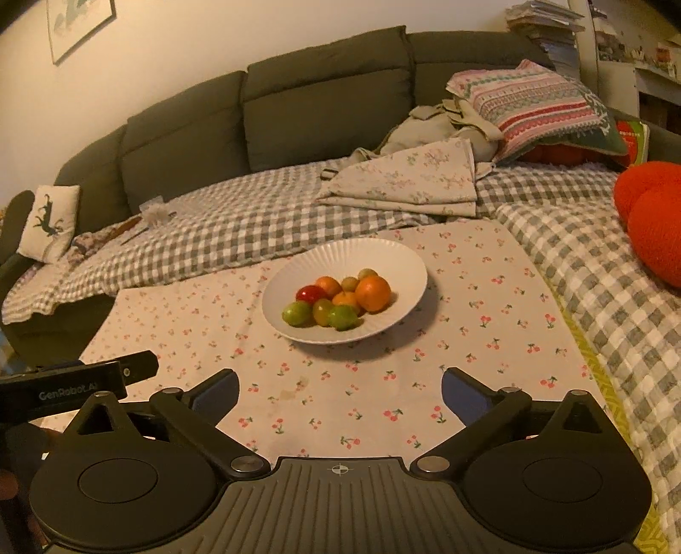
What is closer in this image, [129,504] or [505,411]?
[129,504]

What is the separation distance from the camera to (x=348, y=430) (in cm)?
27.5

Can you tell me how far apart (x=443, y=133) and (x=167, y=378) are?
75.6cm

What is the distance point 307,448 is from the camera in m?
0.267

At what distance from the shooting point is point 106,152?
102.3 cm

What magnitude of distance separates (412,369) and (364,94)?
2.891ft

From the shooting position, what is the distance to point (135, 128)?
1.010 metres

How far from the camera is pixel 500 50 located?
29.38 inches

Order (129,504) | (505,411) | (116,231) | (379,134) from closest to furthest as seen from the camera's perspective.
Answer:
1. (129,504)
2. (505,411)
3. (379,134)
4. (116,231)

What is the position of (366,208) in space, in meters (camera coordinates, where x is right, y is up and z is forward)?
(0.046, 0.157, 0.560)

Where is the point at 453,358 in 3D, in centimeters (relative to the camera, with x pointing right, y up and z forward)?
(11.6, -6.5, 31.2)

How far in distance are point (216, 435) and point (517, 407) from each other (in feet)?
0.258

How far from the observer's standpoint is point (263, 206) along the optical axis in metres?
0.638

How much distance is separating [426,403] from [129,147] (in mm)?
1417

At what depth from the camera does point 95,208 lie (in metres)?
1.044

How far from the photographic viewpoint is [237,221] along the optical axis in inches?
23.84

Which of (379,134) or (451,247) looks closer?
(451,247)

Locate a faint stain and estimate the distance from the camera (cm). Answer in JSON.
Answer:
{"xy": [292, 394], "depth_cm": 32.5}
